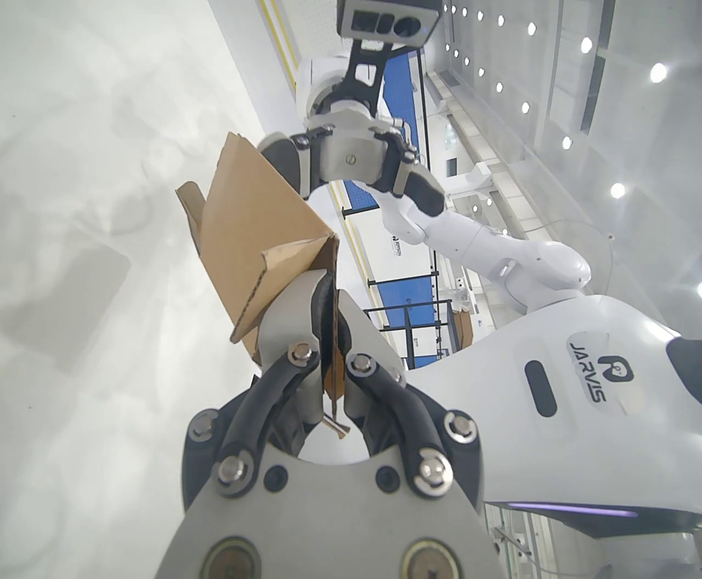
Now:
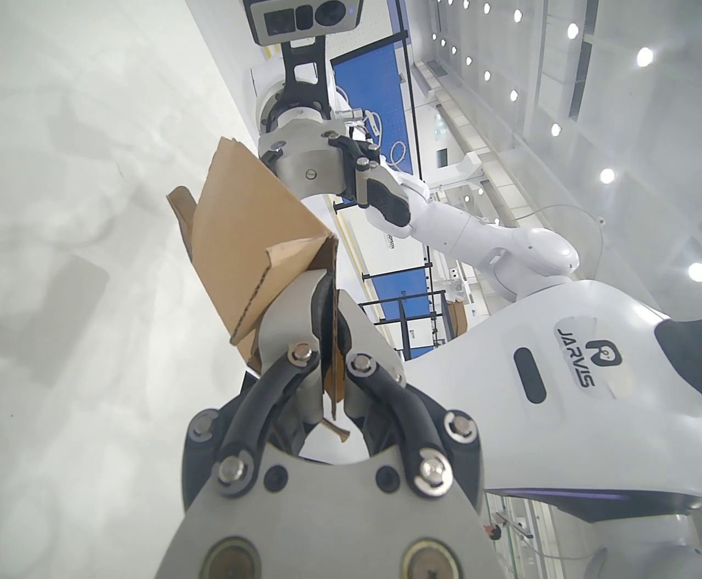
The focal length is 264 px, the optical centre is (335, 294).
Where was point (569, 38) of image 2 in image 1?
[582, 52]
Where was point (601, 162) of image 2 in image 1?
[612, 176]
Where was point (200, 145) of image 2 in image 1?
[220, 148]
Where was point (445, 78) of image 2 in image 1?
[456, 88]
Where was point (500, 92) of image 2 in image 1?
[512, 104]
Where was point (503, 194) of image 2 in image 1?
[512, 205]
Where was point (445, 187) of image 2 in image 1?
[454, 196]
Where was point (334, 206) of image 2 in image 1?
[343, 211]
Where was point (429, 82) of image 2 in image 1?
[441, 92]
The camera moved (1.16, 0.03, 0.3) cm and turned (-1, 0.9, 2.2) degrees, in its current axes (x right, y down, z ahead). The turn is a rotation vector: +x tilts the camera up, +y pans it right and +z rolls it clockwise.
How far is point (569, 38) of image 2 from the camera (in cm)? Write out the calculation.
In image 1: (582, 52)
Lens distortion: too large to triangulate
Estimated depth ≈ 296.1 cm
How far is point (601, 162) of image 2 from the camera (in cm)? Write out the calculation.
In image 1: (612, 176)
Lens distortion: too large to triangulate
Estimated depth ≈ 313.5 cm
